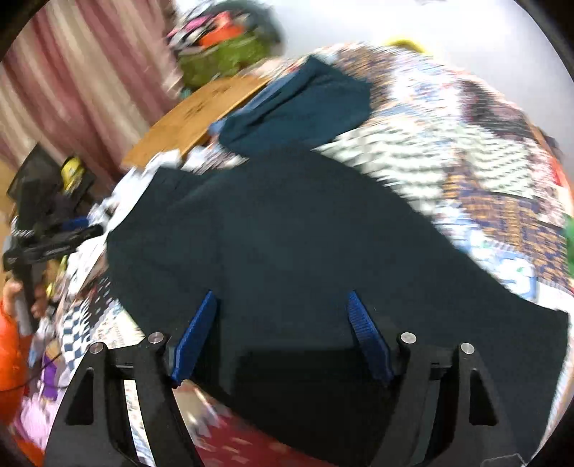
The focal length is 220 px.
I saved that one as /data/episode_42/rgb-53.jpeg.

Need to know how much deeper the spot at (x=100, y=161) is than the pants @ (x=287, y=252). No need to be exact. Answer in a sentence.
The range offset of the spot at (x=100, y=161) beyond the pants @ (x=287, y=252) is 90 cm.

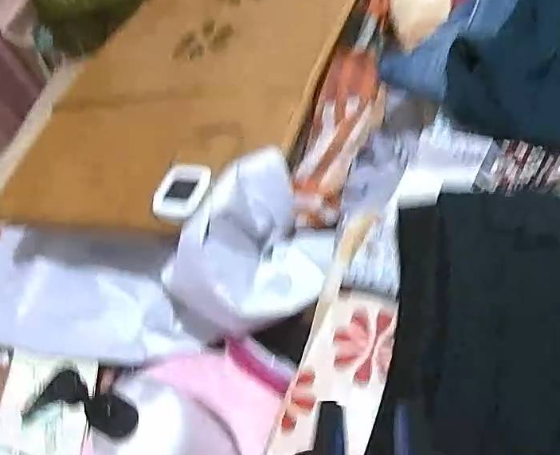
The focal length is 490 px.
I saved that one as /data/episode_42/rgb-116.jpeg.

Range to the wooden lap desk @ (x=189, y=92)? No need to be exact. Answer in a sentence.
In camera coordinates, the wooden lap desk @ (x=189, y=92) has a depth of 49 cm.

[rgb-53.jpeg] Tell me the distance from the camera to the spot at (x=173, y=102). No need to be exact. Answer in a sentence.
The spot at (x=173, y=102) has a depth from the camera of 128 cm.

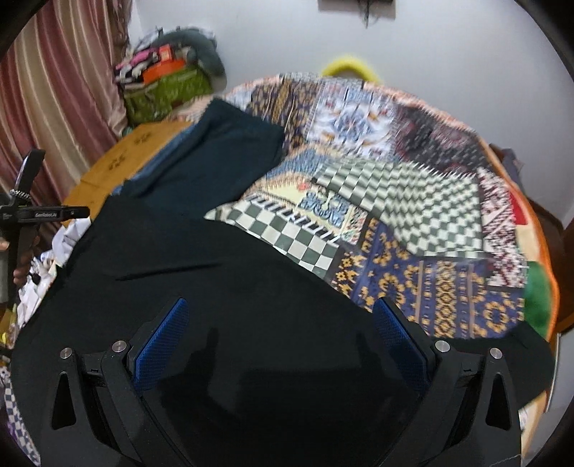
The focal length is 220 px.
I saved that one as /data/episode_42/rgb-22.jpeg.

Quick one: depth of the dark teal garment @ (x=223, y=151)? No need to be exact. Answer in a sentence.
The camera sees the dark teal garment @ (x=223, y=151) at a depth of 38 cm.

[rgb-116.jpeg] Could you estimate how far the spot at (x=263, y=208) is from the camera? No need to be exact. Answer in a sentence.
In camera coordinates, the spot at (x=263, y=208) has a depth of 36 cm.

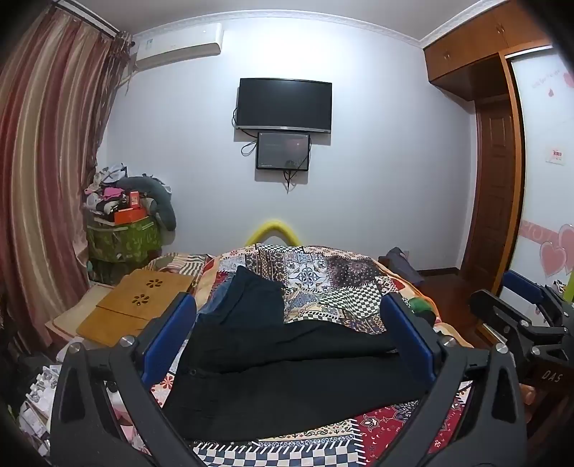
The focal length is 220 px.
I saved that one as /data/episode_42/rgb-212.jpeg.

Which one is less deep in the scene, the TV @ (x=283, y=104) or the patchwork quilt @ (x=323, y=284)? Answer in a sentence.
Depth-wise, of the TV @ (x=283, y=104) and the patchwork quilt @ (x=323, y=284), the nearer is the patchwork quilt.

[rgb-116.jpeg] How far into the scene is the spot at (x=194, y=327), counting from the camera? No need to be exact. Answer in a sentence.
In camera coordinates, the spot at (x=194, y=327) has a depth of 39 cm.

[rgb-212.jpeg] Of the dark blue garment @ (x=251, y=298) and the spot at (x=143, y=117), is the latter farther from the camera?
yes

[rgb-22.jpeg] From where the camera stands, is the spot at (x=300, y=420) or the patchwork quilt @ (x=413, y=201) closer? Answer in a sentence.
In the comparison between the spot at (x=300, y=420) and the patchwork quilt @ (x=413, y=201), the closer to the camera is the spot at (x=300, y=420).

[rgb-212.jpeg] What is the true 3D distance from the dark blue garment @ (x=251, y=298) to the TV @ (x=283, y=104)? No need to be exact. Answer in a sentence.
The distance separating the dark blue garment @ (x=251, y=298) and the TV @ (x=283, y=104) is roughly 140 cm.

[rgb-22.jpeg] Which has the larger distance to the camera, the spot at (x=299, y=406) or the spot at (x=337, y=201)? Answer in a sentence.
Between the spot at (x=299, y=406) and the spot at (x=337, y=201), the object deeper in the scene is the spot at (x=337, y=201).

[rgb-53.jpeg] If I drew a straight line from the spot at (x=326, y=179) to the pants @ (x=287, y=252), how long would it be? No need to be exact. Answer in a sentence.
The 3D distance between the spot at (x=326, y=179) and the pants @ (x=287, y=252) comes to 8 cm.

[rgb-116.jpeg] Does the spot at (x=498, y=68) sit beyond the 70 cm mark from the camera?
no

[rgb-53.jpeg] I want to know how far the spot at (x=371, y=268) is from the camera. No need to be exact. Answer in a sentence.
From where the picture was taken, the spot at (x=371, y=268) is about 13 cm away.

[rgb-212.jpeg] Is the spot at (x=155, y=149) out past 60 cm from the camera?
yes

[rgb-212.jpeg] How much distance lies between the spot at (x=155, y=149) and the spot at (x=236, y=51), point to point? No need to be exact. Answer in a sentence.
In the real scene, the spot at (x=155, y=149) and the spot at (x=236, y=51) are separated by 109 cm, point to point.

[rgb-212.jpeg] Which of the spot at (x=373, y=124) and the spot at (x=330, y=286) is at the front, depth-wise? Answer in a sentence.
Between the spot at (x=373, y=124) and the spot at (x=330, y=286), the one that comes first in depth is the spot at (x=330, y=286).

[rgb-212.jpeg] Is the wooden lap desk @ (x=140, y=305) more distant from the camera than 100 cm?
no

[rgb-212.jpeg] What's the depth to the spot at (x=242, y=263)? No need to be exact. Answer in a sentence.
The spot at (x=242, y=263) has a depth from the camera of 93 cm.

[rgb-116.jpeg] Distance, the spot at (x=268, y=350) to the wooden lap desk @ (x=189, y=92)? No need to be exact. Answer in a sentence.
The wooden lap desk @ (x=189, y=92) lies at a distance from the spot at (x=268, y=350) of about 28 cm.

